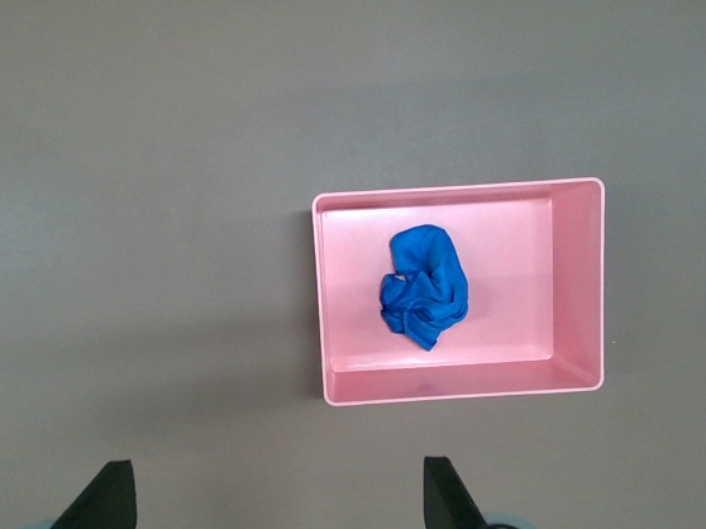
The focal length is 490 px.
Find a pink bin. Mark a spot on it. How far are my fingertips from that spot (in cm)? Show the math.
Where the fingertips would meet: pixel (279, 467), depth ~ 16.4 cm
Pink bin: pixel (529, 237), depth ~ 63.2 cm
Forward = object depth - fingertip depth = 63.2 - 16.4 = 46.8 cm
Right of the fingertips ~ 29.3 cm
Down from the fingertips ~ -12.7 cm
Total distance = sqrt(forward**2 + right**2 + down**2) = sqrt(46.8**2 + 29.3**2 + (-12.7)**2) = 56.7 cm
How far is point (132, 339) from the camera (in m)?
0.658
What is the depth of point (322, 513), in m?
0.681
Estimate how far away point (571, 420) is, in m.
0.661
